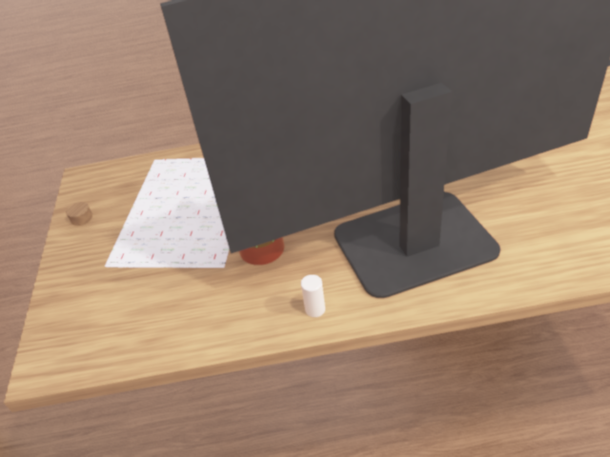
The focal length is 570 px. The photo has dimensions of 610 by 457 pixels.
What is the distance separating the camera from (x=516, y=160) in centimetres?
86.1

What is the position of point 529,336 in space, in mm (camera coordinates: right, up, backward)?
(653, -315, -1689)

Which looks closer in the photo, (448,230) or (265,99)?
(265,99)

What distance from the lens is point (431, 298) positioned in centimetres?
82.8

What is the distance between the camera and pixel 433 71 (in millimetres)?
706

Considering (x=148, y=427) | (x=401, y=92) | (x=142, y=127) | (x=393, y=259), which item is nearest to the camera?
(x=401, y=92)

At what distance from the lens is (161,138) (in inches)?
105.07

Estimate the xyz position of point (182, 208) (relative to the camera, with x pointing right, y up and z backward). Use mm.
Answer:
(-225, 36, -1032)

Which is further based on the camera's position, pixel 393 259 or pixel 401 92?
pixel 393 259

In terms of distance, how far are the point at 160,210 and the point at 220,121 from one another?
1.421 feet

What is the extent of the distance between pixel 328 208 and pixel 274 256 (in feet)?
0.52

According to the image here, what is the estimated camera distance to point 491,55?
0.72 metres

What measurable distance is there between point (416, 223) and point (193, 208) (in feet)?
1.37

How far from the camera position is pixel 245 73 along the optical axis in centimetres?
62.0

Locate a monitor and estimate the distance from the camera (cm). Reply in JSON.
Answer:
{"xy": [379, 115], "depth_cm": 72.0}

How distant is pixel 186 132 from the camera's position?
268.1 cm

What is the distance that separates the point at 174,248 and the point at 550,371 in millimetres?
1162

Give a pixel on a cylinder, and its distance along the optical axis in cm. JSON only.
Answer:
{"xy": [79, 213], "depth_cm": 101.7}

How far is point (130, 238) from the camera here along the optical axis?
98.9 cm
